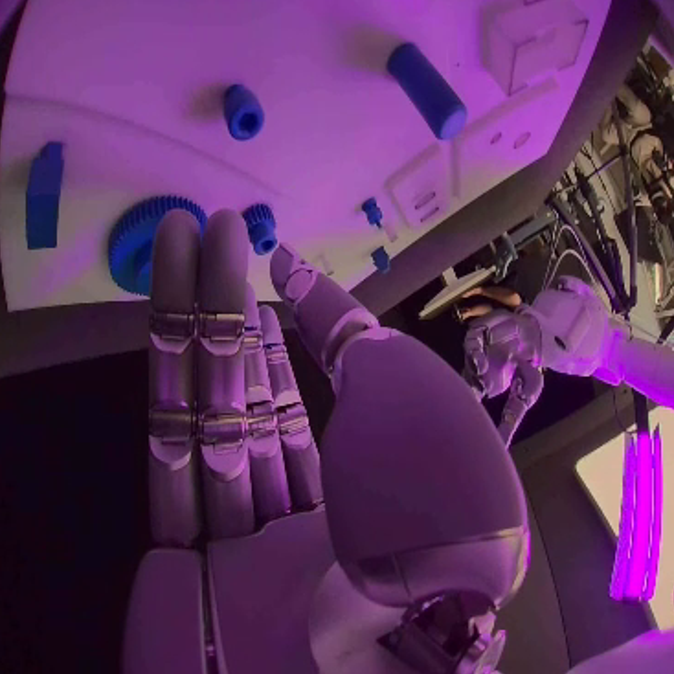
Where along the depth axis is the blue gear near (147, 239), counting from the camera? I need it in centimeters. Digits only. 10.2
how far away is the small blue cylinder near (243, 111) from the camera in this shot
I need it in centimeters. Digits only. 6.8
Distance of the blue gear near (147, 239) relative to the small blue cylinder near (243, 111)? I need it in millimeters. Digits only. 75
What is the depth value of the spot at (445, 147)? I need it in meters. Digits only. 0.168
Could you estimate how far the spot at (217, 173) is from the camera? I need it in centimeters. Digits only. 10.9
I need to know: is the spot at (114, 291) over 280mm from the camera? No
